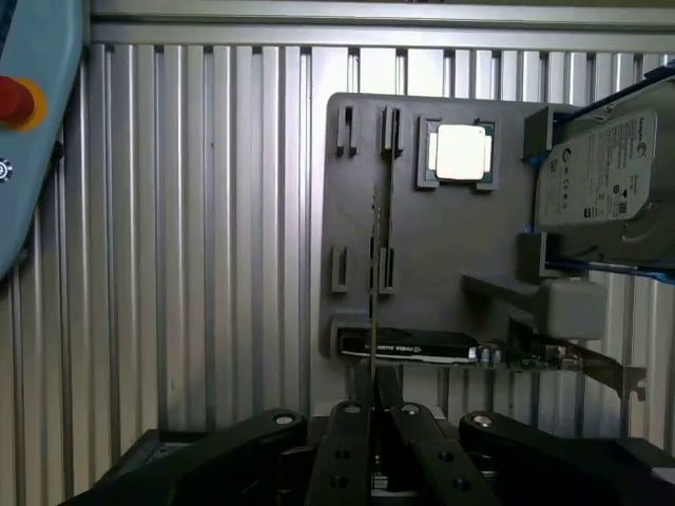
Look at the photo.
Work out which of the silver hard drive and the spot at pixel (120, 265) is closer to the camera. Answer in JSON.
Answer: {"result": "silver hard drive"}
Where in the image do you see the grey holder plate, and how far from the camera (in millimetres)? Answer in JSON.
Answer: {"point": [422, 284], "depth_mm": 341}
